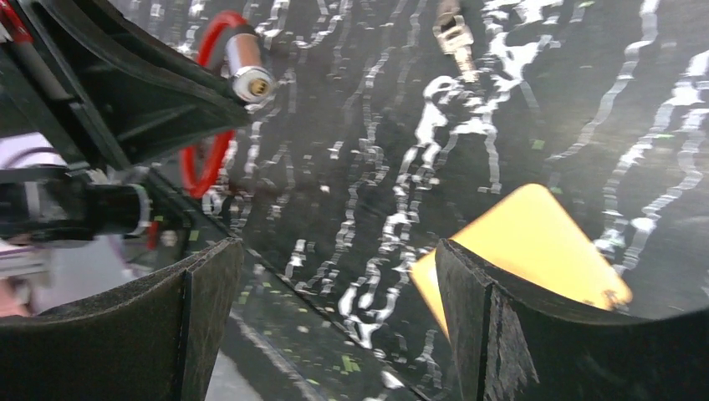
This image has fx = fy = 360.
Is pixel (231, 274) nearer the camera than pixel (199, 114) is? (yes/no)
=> Yes
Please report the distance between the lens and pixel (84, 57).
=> 17.2 cm
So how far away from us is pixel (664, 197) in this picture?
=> 19.2 cm
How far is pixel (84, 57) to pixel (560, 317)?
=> 21.8 cm
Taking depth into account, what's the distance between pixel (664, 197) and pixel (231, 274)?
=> 22.1 cm
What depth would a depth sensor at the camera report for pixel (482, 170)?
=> 24.3 cm
